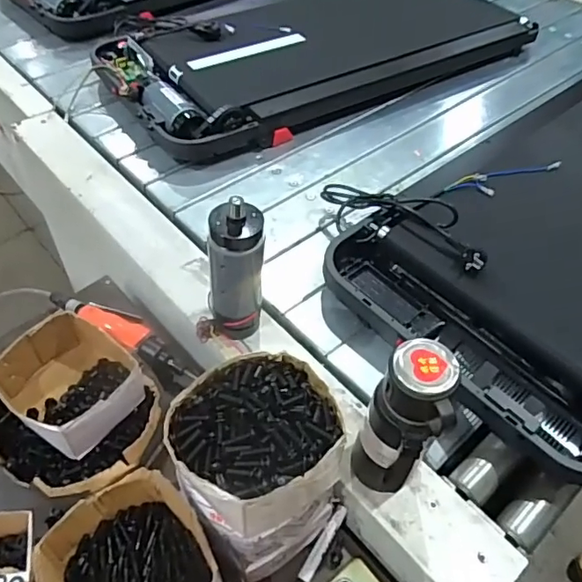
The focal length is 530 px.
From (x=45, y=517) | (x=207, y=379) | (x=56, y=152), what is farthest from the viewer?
(x=56, y=152)

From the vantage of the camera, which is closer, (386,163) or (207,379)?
(207,379)

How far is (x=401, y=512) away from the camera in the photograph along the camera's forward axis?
0.645m

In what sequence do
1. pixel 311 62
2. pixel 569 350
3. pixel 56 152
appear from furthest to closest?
pixel 311 62
pixel 56 152
pixel 569 350

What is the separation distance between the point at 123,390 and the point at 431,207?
536mm

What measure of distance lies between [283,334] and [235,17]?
83.0 cm

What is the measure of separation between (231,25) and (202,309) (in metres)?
0.752

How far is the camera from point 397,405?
51.9cm

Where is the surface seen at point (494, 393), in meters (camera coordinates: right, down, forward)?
(0.262, 0.131, 0.696)

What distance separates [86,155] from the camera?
1065mm

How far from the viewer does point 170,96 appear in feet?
3.424

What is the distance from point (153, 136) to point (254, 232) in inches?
19.33

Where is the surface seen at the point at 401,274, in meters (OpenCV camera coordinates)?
(0.177, -0.027, 0.862)

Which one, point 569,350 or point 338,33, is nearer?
point 569,350

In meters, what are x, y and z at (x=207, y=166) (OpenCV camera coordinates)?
(-0.169, -0.251, 1.059)

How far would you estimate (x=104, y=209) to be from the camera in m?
0.940

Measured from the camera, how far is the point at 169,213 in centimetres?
97.6

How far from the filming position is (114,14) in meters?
1.334

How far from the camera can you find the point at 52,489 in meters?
0.625

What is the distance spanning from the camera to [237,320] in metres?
0.760

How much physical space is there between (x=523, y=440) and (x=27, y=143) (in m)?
1.043

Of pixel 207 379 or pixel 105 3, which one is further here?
pixel 105 3

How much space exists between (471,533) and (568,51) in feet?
4.210
